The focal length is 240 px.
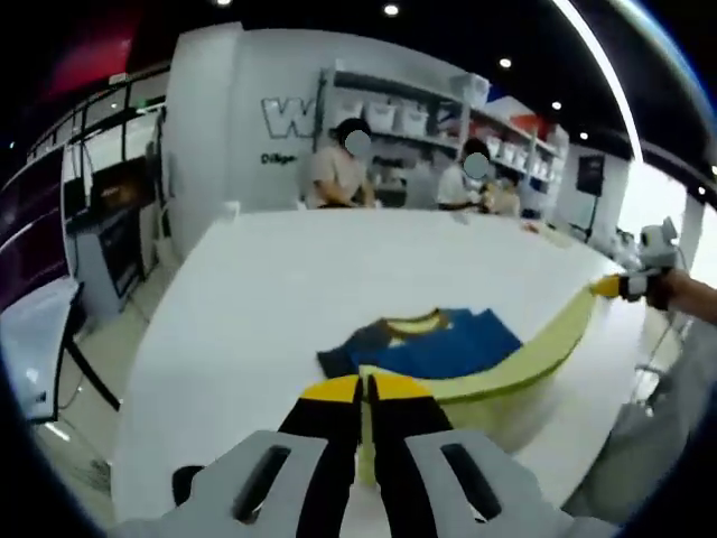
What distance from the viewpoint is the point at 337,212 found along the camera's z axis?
102.6cm

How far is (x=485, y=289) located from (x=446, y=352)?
0.277 m

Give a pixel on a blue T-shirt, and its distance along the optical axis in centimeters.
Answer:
(448, 342), 37.0 centimeters

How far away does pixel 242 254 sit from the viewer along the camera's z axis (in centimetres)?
60.0

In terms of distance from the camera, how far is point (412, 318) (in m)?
0.428

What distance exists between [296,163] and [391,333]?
8.214 feet

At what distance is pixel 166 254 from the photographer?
6.170ft

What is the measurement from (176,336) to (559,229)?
234.1cm

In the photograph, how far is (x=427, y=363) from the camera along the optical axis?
33.0 cm

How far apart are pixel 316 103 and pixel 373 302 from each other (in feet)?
8.432

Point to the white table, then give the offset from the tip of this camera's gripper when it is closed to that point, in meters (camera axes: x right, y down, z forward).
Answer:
(336, 269), offset (-0.062, -0.049, 0.450)

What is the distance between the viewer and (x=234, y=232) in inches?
29.22

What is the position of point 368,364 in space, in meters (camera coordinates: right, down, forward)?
(0.007, 0.135, 0.318)

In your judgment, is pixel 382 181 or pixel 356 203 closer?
pixel 356 203

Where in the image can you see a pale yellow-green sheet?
[527,361]

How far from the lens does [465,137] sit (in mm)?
2176

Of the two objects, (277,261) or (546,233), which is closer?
(277,261)

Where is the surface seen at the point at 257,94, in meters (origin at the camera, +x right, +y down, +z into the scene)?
(-1.128, -1.848, 1.841)

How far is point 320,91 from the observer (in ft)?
6.767

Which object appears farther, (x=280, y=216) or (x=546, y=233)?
(x=546, y=233)
